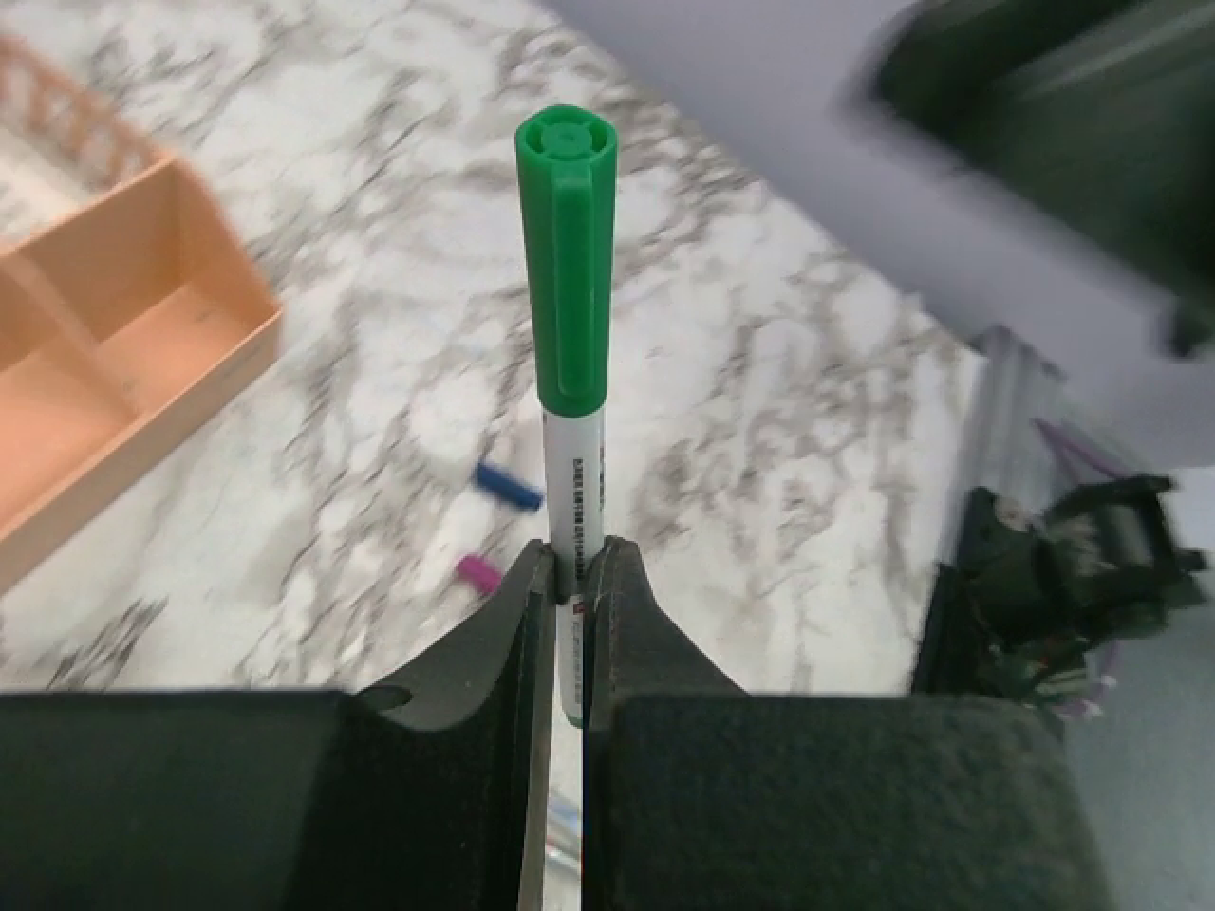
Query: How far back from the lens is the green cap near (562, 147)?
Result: approx. 0.087 metres
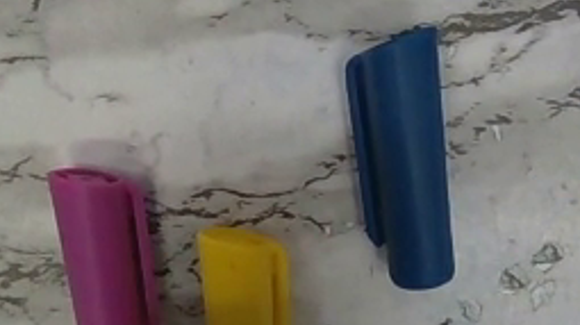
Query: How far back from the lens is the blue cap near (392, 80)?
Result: approx. 0.136 metres
